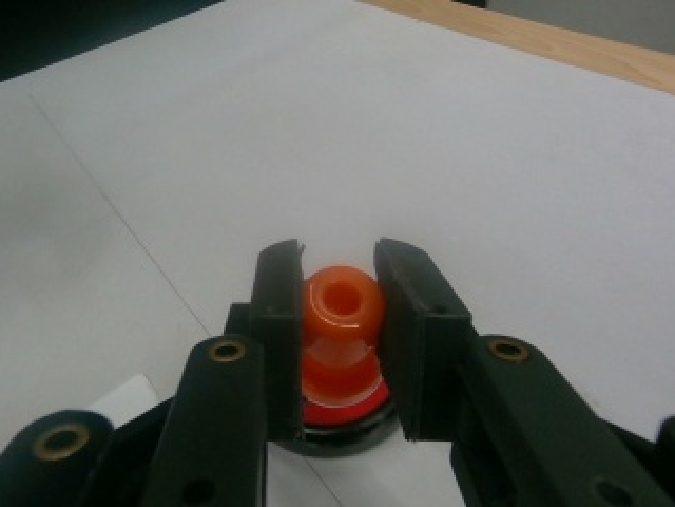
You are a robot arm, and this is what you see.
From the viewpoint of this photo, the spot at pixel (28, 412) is 167 mm away.
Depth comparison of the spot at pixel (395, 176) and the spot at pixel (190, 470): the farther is the spot at pixel (395, 176).
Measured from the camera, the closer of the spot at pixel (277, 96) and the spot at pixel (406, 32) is the spot at pixel (277, 96).
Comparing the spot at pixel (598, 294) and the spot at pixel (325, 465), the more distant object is the spot at pixel (598, 294).
